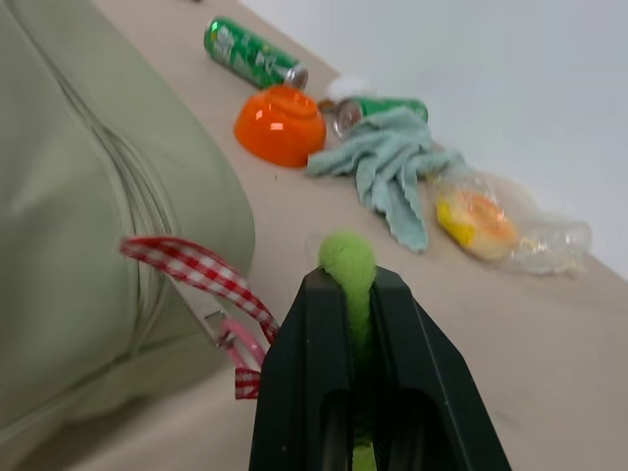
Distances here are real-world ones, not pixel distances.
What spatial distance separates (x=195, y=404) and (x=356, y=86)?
1.552 feet

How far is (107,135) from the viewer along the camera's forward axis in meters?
0.14

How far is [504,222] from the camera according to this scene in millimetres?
427

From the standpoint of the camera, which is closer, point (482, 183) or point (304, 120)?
point (304, 120)

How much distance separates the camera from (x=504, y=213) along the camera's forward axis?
0.44 meters

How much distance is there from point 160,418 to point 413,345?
0.643ft

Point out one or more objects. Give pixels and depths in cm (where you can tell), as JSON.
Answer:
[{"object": "pink clip", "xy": [244, 340]}, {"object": "green plush keychain", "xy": [347, 260], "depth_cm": 8.1}, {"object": "red-checked ribbon", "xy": [191, 274], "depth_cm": 10.6}]

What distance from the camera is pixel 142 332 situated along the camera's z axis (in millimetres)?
140

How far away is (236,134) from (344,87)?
199mm

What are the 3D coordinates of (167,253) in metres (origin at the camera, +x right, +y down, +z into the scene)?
(-0.038, 0.005, 0.104)

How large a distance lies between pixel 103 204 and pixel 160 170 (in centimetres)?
2.6

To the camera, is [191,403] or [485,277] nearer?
[191,403]

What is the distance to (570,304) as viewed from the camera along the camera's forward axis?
43.5 cm

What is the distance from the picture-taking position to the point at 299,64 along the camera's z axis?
515 mm

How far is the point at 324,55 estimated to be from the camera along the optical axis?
69.5cm

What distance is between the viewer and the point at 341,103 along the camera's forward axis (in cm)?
52.2

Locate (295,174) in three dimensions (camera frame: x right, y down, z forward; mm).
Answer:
(-16, -66, 426)

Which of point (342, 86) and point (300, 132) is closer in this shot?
point (300, 132)
